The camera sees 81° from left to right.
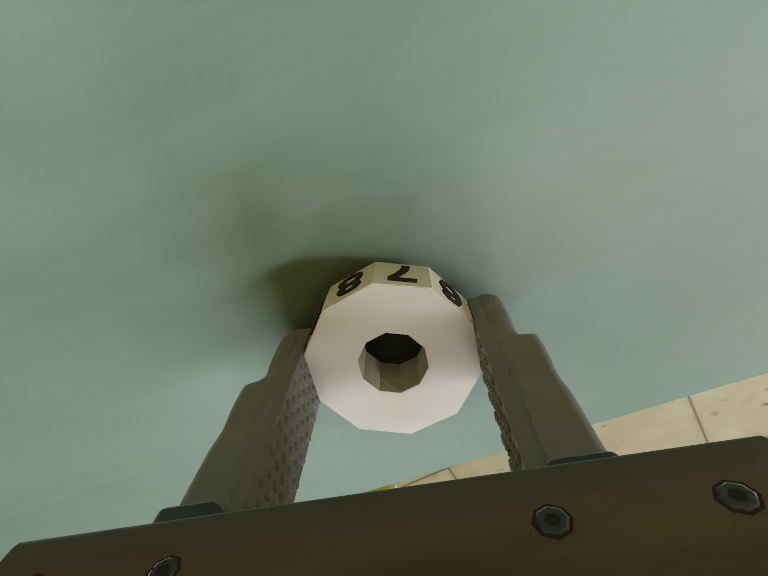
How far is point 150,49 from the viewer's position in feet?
0.420

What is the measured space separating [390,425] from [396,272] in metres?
0.051

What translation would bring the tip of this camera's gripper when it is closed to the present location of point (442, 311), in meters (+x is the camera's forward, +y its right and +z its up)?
(-0.023, 0.013, 0.010)

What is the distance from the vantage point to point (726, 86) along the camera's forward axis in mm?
128

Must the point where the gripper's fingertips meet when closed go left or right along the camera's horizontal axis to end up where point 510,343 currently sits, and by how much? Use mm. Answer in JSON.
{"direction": "right", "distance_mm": 29}

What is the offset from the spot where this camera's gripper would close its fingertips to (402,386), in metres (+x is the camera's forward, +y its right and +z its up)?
(-0.009, 0.003, -0.014)

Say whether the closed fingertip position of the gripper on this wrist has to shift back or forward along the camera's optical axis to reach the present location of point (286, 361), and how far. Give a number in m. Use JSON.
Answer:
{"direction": "back", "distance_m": 0.020}

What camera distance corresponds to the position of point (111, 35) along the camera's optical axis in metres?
0.127

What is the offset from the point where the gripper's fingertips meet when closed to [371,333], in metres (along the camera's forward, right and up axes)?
(-0.020, -0.007, 0.004)

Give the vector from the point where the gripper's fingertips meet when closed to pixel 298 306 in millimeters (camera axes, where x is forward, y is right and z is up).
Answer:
(7, -34, 10)

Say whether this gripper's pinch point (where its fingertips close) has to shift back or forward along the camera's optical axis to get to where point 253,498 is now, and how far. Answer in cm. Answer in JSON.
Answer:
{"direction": "back", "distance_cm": 6.3}

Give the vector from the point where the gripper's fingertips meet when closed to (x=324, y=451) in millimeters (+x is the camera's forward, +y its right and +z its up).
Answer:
(32, -28, -50)

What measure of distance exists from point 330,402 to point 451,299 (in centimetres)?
5.1

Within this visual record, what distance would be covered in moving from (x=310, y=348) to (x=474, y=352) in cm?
4.9

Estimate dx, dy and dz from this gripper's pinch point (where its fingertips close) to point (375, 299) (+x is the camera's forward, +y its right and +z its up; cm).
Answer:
(-2.4, -0.6, 1.4)

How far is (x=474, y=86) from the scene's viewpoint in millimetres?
129

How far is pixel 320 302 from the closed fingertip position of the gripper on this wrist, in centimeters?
2.9

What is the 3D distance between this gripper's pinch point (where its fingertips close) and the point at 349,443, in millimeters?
58

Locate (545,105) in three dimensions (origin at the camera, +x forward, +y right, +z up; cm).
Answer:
(13.1, 4.7, 5.3)

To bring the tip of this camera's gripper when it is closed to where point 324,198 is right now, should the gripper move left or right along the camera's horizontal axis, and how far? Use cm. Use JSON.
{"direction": "left", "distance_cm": 2.2}
